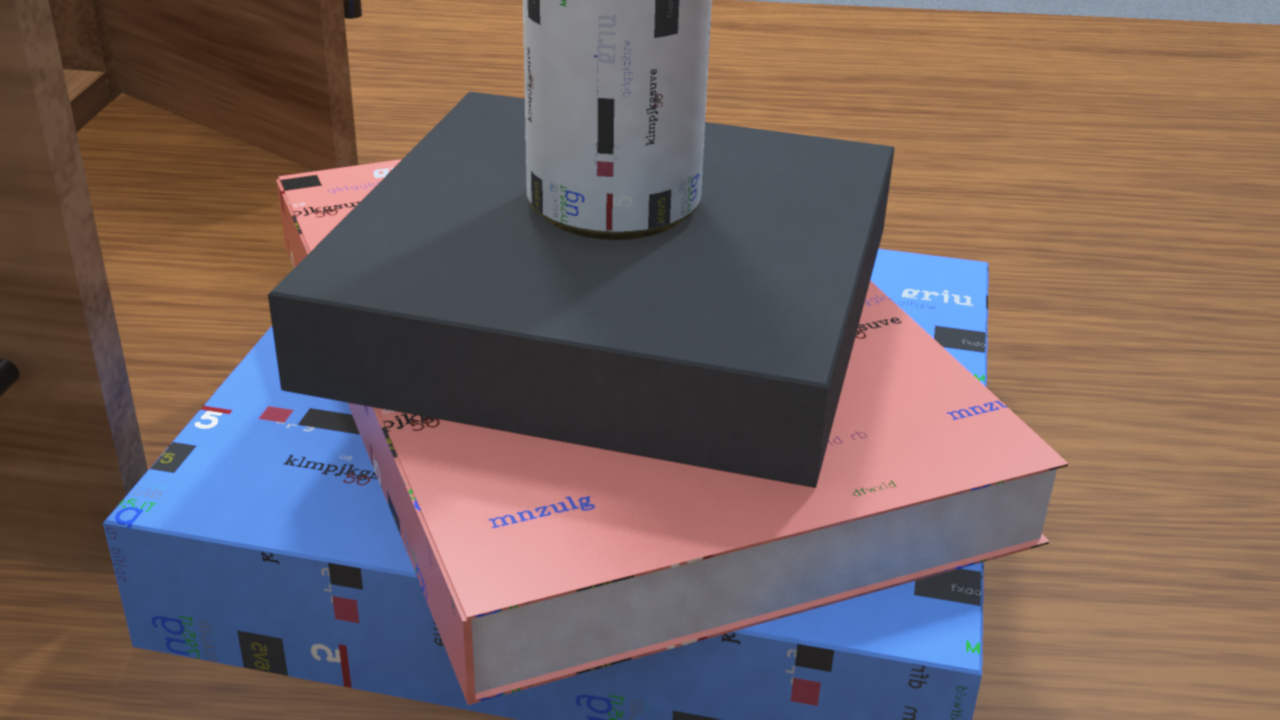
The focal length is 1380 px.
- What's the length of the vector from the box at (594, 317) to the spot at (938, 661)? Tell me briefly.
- About 12.5 centimeters, straight-line.
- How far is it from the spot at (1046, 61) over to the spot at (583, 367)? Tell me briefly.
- It comes to 58.6 centimeters.
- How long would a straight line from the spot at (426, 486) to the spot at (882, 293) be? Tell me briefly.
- 17.1 centimeters or so.
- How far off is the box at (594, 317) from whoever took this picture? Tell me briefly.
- Somewhere near 36.8 centimeters.
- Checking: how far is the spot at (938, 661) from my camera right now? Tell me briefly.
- I'd estimate 35.0 centimeters.
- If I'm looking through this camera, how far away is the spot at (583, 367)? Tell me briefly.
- I'd estimate 36.0 centimeters.
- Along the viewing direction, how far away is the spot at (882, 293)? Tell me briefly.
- I'd estimate 44.9 centimeters.
